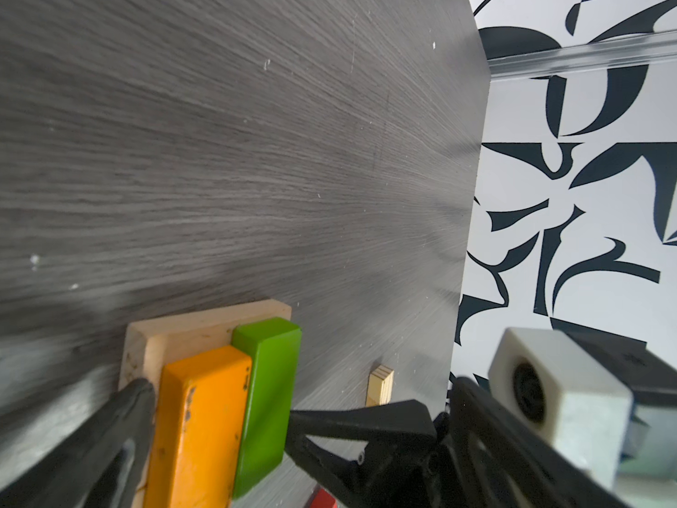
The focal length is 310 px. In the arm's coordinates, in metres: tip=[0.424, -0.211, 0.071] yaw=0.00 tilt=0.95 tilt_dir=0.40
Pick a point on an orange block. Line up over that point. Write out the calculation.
Orange block: pixel (203, 383)
Going straight down, the gripper lands at: (232, 367)
Gap right in the image ≈ -0.013 m
Gap up in the image ≈ 0.001 m
Image right, in the arm's axes = (cos(yaw), sin(yaw)) = (cos(0.00), sin(0.00)) = (1.000, 0.000)
Image up, in the arm's axes = (-sin(yaw), cos(yaw)) = (0.000, 1.000)
Move = gap right × image right + gap up × image up = -0.013 × (1.000, 0.000) + 0.001 × (0.000, 1.000) = (-0.013, 0.001) m
Target = tip + move = (0.424, -0.211) + (-0.013, 0.001) = (0.411, -0.210) m
Length of the move = √((-0.013)² + 0.001²) = 0.013 m
Lined up already (within 0.02 m)? 0.013 < 0.02, so yes
